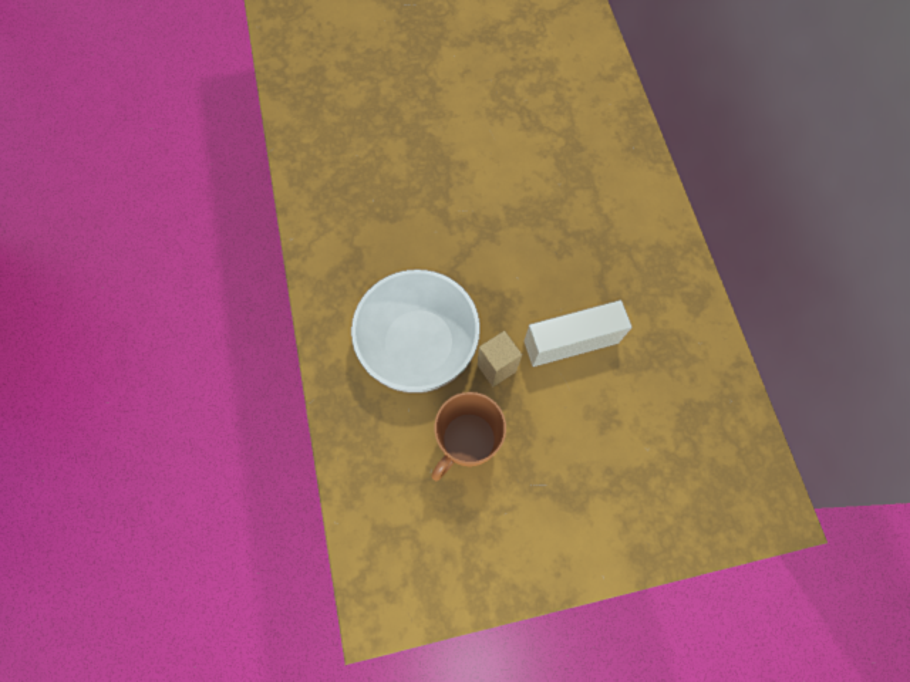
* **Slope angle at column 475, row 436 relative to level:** 0 deg
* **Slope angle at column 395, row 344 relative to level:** 0 deg
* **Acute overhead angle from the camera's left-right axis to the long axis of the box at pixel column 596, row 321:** 16 deg
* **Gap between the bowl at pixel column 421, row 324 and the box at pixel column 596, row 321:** 60 millimeters
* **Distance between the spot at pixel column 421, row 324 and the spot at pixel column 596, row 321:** 223 millimeters
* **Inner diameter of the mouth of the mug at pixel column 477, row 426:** 74 millimeters
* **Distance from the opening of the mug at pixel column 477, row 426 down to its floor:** 87 millimeters
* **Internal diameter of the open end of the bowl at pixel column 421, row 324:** 146 millimeters
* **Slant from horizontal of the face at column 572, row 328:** 0 deg
